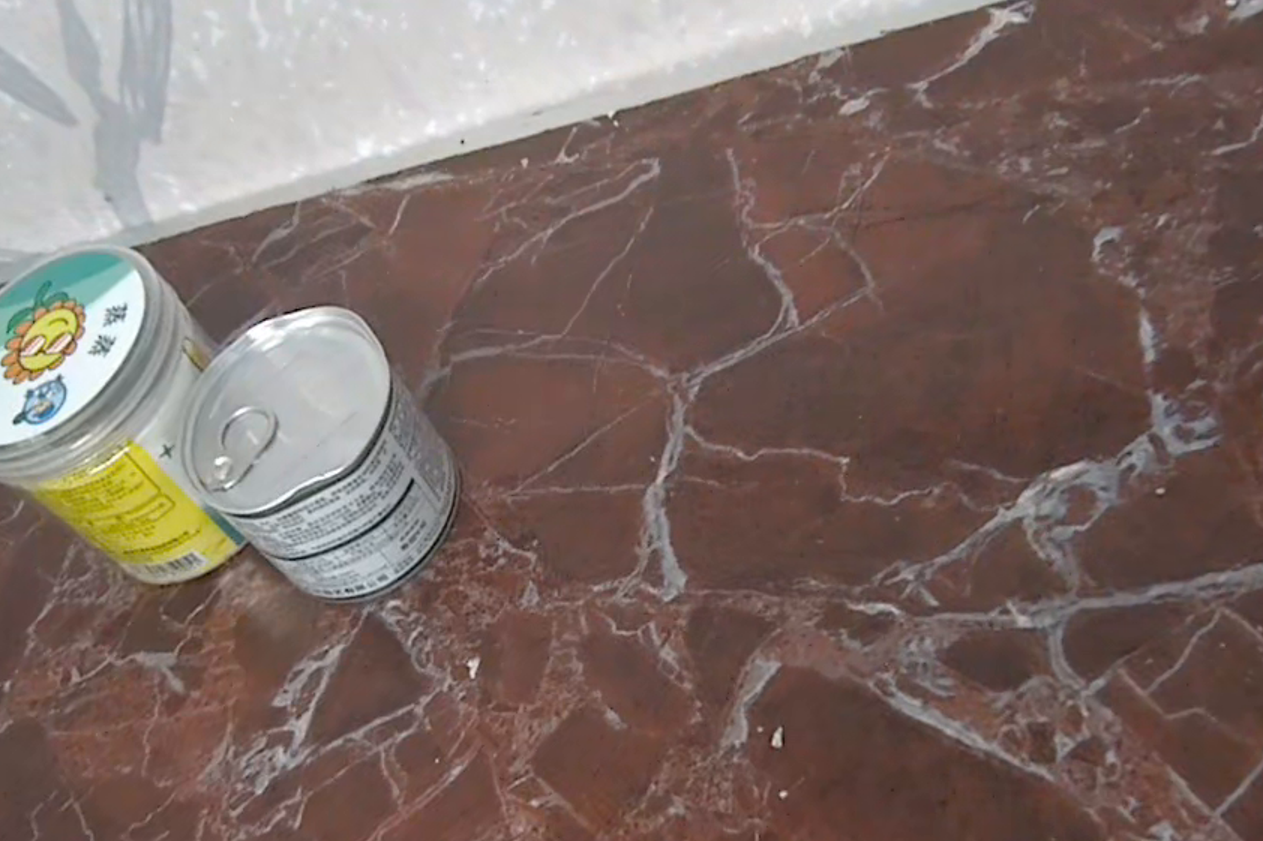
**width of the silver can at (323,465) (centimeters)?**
6.7 centimetres

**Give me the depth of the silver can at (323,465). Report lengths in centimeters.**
31.2 centimetres

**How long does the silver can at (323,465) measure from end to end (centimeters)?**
9.6 centimetres

